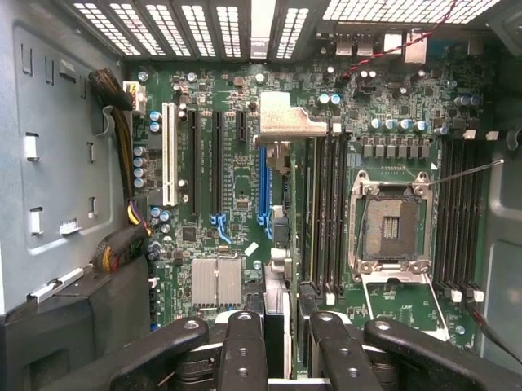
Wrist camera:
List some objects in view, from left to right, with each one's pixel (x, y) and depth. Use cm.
1. black cable bundle: [103, 83]; 20.8 cm
2. black cable bundle: [112, 252]; 21.7 cm
3. white PCI slot: [170, 142]; 26.6 cm
4. black PCIe slot: [193, 122]; 27.3 cm
5. green motherboard: [210, 191]; 28.4 cm
6. black PCIe slot: [218, 118]; 27.2 cm
7. black RAM slot: [241, 116]; 26.9 cm
8. blue PCIe slot: [263, 208]; 28.2 cm
9. black PCIe slot: [317, 215]; 28.6 cm
10. black RAM slot: [326, 174]; 28.5 cm
11. black PCIe slot: [330, 198]; 28.6 cm
12. black PCIe slot: [342, 170]; 28.3 cm
13. black cable bundle: [486, 329]; 26.9 cm

